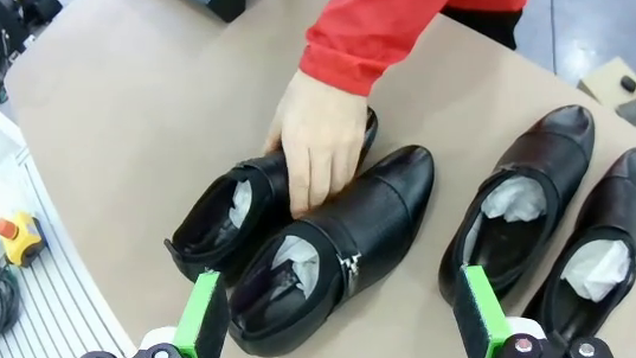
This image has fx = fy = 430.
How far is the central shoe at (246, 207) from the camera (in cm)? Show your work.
True span ≈ 15.0 cm
Opposite edges: (184, 275), (286, 165)
Span in pixels = √((286 − 184)² + (275 − 165)²) = 150 px
Depth = focal length × true span ÷ span in pixels = 430 × 15.0 ÷ 150 = 43.0 cm
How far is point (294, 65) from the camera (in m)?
0.589
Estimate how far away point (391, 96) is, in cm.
53.3
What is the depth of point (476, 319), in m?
0.110
